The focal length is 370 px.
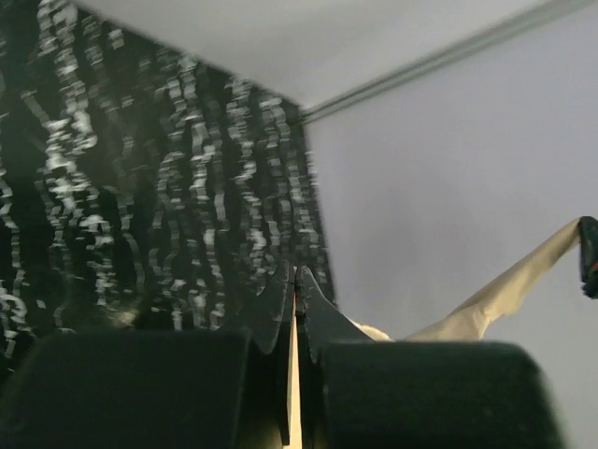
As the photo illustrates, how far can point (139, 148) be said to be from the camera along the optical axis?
549 millimetres

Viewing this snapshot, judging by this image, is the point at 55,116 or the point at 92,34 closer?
the point at 55,116

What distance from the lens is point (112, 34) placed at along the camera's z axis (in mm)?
550

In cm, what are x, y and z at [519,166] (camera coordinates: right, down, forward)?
(45.7, -12.7, 75.2)

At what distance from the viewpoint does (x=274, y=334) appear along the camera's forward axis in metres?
0.08

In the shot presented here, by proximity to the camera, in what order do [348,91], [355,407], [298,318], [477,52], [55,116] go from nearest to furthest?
[355,407], [298,318], [55,116], [477,52], [348,91]

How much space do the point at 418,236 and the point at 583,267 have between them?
42.7 cm

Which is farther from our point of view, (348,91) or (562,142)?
(348,91)

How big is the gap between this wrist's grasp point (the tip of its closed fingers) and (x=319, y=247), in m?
0.76

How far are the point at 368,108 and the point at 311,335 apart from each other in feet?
3.06

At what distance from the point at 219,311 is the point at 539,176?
67.9 centimetres

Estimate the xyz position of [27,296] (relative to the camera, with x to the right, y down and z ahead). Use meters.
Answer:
(-0.301, 0.075, 0.397)

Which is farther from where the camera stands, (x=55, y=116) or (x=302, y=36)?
(x=302, y=36)

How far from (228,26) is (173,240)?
372 mm

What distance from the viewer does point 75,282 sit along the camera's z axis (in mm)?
439

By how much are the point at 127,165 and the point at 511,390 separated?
57.5 centimetres

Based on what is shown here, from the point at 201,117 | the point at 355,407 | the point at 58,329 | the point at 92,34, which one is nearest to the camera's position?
the point at 355,407

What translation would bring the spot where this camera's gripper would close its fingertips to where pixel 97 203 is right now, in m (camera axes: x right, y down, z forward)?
(-0.268, -0.052, 0.332)

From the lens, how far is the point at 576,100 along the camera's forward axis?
0.70 m

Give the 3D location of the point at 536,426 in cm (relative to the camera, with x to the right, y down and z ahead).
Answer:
(1.9, 1.6, 2.9)

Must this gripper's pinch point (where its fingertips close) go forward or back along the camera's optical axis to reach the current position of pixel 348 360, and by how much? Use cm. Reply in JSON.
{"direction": "back", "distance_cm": 11.6}

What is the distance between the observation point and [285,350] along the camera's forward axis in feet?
0.24

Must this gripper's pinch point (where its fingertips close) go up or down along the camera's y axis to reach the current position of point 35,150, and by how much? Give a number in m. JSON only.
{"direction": "up", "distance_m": 0.113}

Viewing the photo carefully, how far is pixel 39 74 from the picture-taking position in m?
0.45

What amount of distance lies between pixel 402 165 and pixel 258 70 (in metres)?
0.40

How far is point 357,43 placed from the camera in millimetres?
724

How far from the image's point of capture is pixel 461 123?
81.3 cm
